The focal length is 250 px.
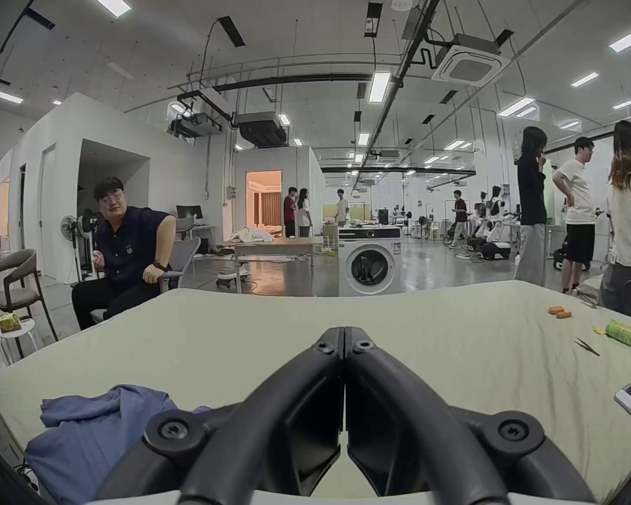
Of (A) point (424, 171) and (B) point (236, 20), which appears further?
(A) point (424, 171)

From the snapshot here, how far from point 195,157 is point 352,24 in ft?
17.632

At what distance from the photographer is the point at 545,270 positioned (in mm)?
1453

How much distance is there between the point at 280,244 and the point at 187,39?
19.489 feet

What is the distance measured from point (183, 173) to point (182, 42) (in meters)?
3.465

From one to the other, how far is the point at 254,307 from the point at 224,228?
6173 mm

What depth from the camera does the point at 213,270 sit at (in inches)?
176.81

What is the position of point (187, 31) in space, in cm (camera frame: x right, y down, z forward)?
(-319.7, -490.0, 359.0)

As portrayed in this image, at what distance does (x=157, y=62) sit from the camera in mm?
4477

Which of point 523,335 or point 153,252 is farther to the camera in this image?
point 153,252

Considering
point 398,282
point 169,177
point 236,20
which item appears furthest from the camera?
point 169,177

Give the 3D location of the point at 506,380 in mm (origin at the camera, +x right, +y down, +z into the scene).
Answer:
(433, 324, 413)

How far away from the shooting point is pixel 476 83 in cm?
288.0

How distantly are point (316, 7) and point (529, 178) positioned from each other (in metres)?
5.129

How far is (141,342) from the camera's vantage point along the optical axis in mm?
653

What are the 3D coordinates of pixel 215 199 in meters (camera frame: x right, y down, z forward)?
(-2.872, -1.423, 6.521)

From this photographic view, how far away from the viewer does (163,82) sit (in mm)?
5451

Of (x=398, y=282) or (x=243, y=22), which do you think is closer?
(x=398, y=282)

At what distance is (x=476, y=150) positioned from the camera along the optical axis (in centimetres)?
604.5

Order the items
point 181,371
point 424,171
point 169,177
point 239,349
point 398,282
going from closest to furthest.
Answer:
point 181,371
point 239,349
point 398,282
point 169,177
point 424,171

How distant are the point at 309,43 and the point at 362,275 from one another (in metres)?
5.743

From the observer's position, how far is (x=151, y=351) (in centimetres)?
61.5

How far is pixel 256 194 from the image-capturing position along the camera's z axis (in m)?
7.437
